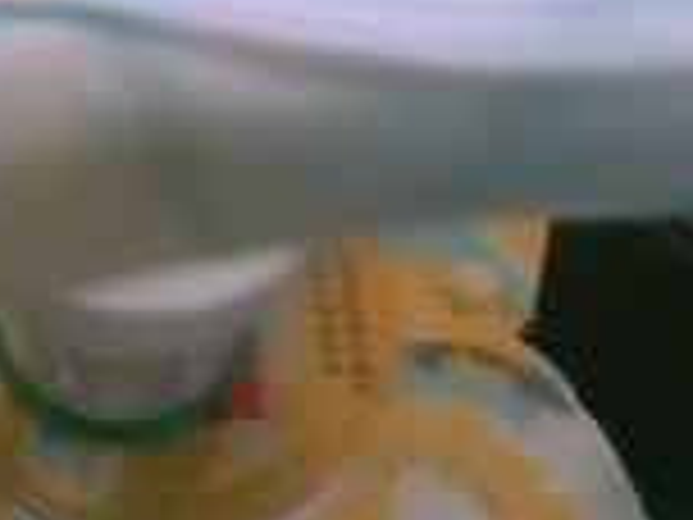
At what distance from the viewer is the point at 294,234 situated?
78 millimetres

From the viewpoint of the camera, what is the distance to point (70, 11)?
6.9cm

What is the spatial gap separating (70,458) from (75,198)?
3.71 inches

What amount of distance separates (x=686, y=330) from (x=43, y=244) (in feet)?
0.18

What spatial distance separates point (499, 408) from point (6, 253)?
0.390 ft

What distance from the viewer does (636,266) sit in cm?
9.9

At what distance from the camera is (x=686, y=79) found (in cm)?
8.1

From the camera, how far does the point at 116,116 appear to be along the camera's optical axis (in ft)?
0.22

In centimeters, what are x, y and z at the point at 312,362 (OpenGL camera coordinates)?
(-0.6, -1.5, -14.5)

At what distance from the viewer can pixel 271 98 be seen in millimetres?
71

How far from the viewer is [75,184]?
0.07 metres

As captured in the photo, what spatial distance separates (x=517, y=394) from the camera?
17.6 cm

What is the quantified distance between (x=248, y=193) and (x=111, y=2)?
0.02 meters

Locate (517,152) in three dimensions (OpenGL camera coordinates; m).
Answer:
(0.013, 0.008, -0.079)

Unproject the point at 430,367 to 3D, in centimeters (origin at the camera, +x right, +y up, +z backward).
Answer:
(1.4, -1.8, -17.5)

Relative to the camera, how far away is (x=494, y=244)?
0.19m
